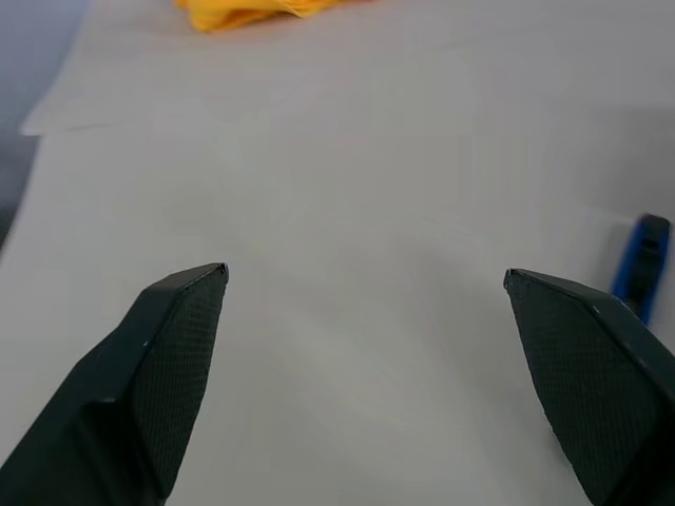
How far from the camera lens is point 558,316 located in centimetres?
8.0

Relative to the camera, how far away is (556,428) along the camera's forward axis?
0.079 metres

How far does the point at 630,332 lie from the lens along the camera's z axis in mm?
66

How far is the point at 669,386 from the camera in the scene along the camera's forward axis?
57 millimetres

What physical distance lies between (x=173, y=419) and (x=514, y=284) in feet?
0.264

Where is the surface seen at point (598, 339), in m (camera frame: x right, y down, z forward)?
(0.043, 0.014, 0.068)

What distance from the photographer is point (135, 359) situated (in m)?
0.061

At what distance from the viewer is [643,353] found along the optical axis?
6.2 centimetres

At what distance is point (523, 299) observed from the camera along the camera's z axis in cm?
9.6

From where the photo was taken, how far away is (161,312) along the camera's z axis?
6.9 centimetres

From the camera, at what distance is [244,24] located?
488mm

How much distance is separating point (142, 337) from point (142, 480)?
22 millimetres

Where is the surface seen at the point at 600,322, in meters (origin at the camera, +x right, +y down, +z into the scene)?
(0.044, 0.011, 0.068)

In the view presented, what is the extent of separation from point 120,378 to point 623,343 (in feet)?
0.248

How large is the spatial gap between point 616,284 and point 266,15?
0.464 metres

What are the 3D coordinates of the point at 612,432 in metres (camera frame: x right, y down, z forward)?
(0.043, 0.028, 0.064)

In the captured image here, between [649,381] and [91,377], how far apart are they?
0.262 ft
